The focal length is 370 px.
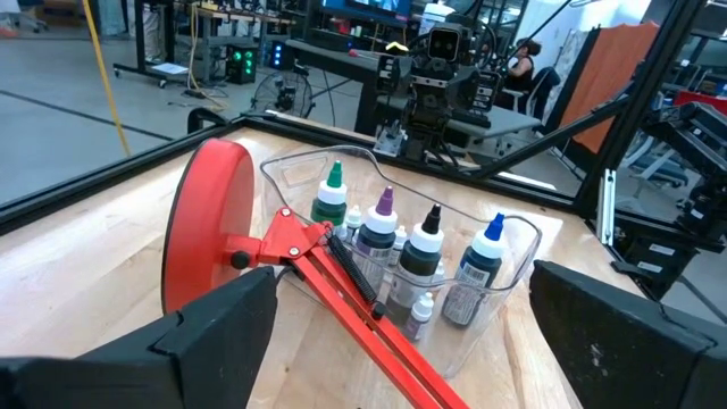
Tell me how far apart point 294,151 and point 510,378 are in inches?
20.91

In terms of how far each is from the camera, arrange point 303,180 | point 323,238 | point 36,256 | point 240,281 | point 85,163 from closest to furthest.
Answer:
point 240,281, point 323,238, point 36,256, point 303,180, point 85,163

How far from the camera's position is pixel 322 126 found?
0.862 m

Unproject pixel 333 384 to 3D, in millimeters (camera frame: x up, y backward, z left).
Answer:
(-134, -279, 25)

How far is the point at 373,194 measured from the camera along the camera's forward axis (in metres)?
0.602

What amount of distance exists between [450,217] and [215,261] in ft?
1.399

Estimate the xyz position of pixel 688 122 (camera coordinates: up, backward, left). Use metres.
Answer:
(0.157, -0.662, -0.587)

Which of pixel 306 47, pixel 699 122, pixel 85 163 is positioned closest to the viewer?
pixel 699 122

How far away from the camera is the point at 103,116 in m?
2.853

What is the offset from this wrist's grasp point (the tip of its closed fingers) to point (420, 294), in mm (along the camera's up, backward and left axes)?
(-58, -221, -39)

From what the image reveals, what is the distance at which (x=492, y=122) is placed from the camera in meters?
1.086

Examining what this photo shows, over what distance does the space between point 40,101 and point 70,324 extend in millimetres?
3573

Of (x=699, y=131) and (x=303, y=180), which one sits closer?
(x=303, y=180)

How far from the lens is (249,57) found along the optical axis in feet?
14.943

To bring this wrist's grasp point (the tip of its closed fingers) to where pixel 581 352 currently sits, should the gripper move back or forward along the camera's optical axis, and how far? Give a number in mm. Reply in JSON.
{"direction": "back", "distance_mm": 26}

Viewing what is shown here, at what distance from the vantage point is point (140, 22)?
367.9 cm

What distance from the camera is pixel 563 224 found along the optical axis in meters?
0.672

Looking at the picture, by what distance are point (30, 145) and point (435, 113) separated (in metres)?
2.669

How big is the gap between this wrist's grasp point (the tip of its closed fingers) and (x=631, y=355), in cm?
5.8

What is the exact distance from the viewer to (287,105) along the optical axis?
3378 millimetres

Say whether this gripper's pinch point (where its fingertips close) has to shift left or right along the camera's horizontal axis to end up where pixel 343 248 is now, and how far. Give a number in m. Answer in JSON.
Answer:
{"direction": "left", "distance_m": 0.027}

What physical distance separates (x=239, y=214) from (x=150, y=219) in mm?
206

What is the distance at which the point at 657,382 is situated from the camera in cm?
6.4

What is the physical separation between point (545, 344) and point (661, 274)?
56.8cm

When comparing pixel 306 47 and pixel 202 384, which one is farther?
pixel 306 47

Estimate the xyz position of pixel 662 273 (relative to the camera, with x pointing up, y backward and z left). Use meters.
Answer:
(-0.133, -0.746, -0.608)

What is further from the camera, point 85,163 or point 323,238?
point 85,163
